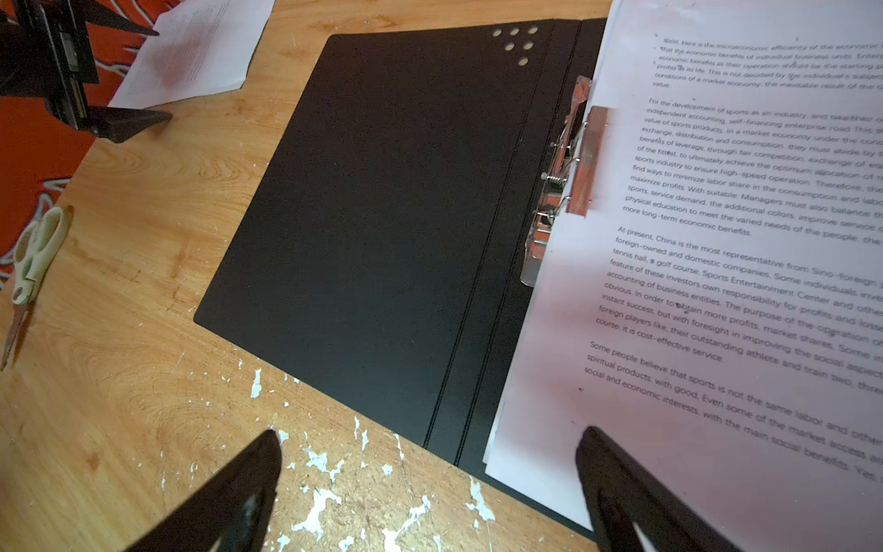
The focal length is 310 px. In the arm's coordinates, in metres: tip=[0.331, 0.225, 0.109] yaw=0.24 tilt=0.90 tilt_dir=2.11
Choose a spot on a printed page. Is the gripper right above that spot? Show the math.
Printed page: pixel (703, 328)
Where the gripper would land: (484, 422)
Gap right in the image ≈ 0.112 m
Gap up in the image ≈ 0.042 m
Image right, in the arm's axes = (cos(yaw), sin(yaw)) = (cos(0.24), sin(0.24)) = (0.971, 0.238)
Image up, in the arm's axes = (-sin(yaw), cos(yaw)) = (-0.238, 0.971)
Move = gap right × image right + gap up × image up = 0.112 × (0.971, 0.238) + 0.042 × (-0.238, 0.971) = (0.099, 0.067) m
Goal = tip + move = (0.331, 0.225) + (0.099, 0.067) = (0.430, 0.292) m
Length of the move = √(0.099² + 0.067²) = 0.120 m
Lined up (within 0.02 m)? 0.120 ≥ 0.02, so no
